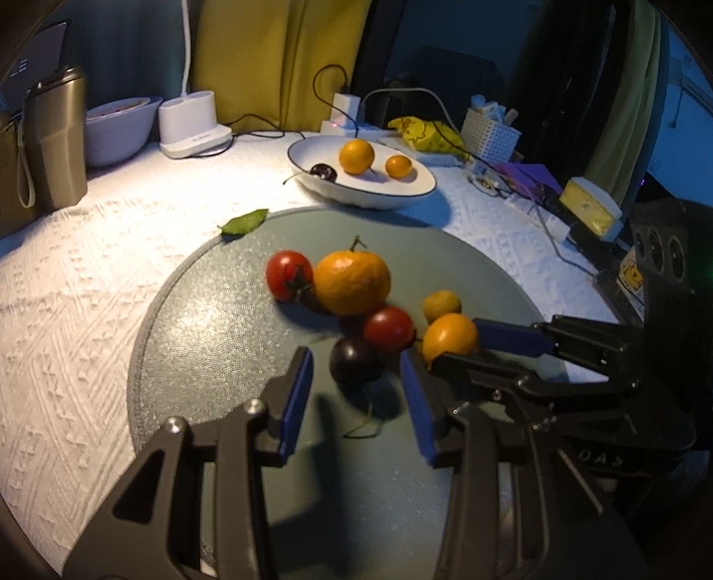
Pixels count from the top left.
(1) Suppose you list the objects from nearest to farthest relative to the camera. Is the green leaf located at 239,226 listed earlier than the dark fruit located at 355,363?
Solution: no
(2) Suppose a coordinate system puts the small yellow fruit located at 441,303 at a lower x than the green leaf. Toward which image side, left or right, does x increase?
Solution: left
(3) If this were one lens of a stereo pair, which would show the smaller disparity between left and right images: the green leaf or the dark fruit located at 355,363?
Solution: the green leaf
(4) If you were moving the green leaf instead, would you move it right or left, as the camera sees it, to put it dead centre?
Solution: right
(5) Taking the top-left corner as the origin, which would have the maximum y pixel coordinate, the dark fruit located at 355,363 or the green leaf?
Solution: the dark fruit
